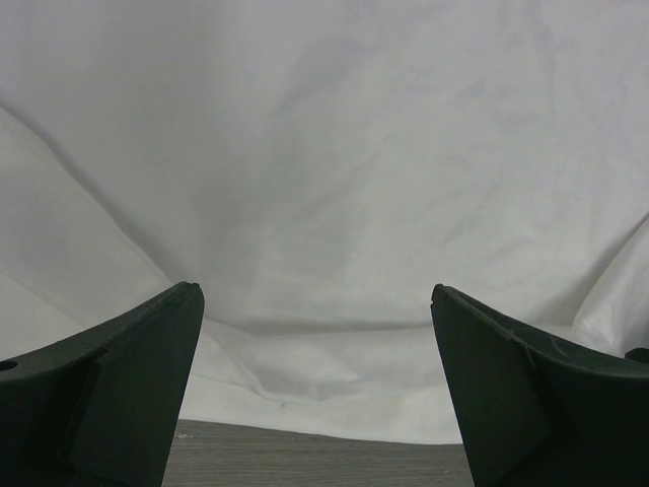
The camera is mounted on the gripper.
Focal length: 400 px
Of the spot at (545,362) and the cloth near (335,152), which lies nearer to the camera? The spot at (545,362)
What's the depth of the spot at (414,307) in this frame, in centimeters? 25.8 cm
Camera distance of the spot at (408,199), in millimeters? 241 mm
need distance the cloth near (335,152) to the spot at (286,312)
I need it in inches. 3.7 in
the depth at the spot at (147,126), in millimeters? 188 mm
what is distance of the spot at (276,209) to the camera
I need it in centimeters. 21.6 cm
